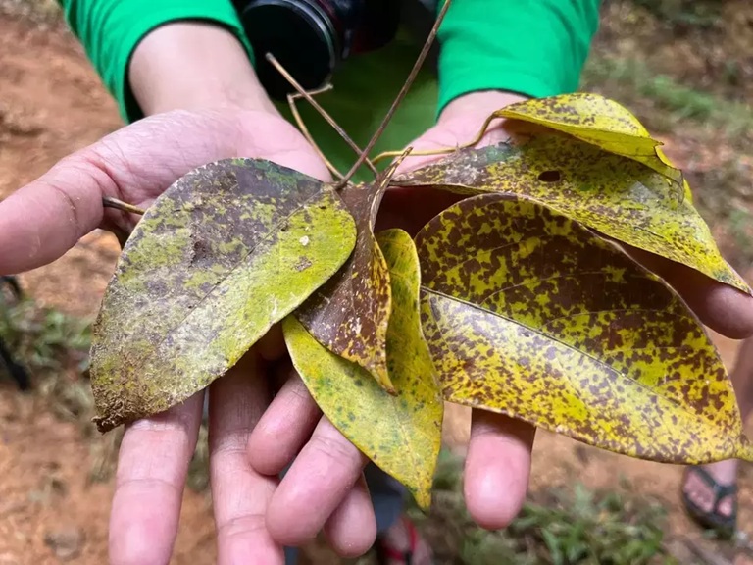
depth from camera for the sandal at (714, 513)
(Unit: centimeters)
The depth is 182 centimeters.
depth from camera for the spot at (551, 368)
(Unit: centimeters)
The depth is 95 centimeters.
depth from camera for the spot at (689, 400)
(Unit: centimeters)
The depth is 93 centimeters.
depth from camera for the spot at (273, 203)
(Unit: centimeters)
The depth is 101 centimeters.
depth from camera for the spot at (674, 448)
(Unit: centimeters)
The depth is 91 centimeters.
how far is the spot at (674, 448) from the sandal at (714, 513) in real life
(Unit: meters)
Around 1.00 meters.
